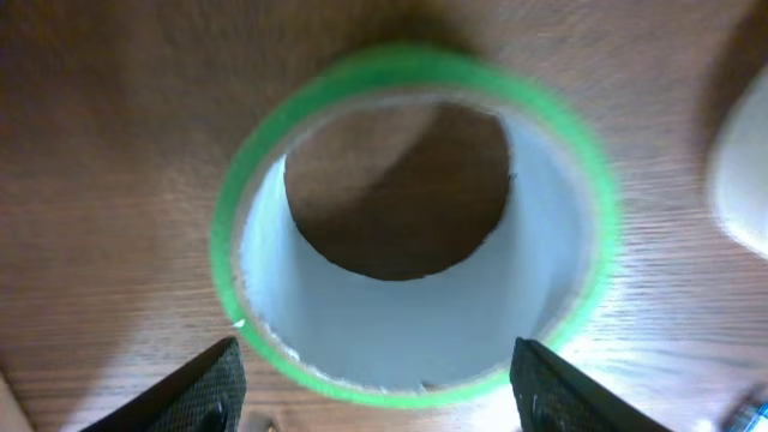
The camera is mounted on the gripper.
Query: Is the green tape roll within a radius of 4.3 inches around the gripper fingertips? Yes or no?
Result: yes
